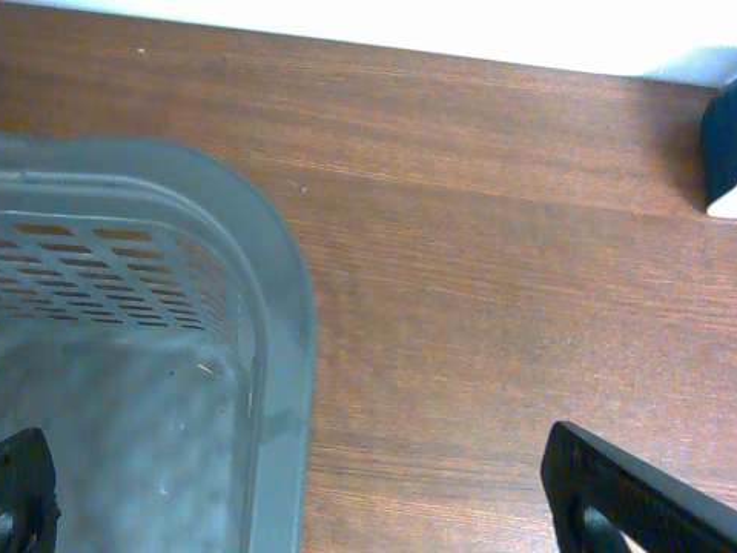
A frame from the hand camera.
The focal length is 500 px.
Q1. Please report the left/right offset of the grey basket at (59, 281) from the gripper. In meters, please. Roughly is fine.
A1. left: 0.15 m

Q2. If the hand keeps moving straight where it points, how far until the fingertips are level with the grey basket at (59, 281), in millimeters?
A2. 203 mm

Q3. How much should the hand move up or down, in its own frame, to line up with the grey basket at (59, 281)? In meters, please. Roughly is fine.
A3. down: 0.06 m

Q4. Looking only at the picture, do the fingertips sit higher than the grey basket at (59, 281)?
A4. no

